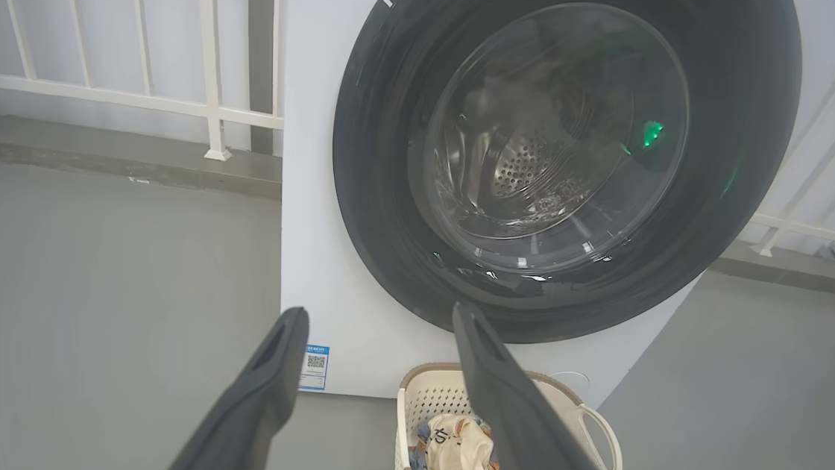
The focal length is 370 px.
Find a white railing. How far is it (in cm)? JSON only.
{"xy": [139, 101], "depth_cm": 105.2}
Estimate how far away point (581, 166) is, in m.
0.448
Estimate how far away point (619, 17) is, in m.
0.333
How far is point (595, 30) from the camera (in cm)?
34.7
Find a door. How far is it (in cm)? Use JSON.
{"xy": [376, 176], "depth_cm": 38.2}
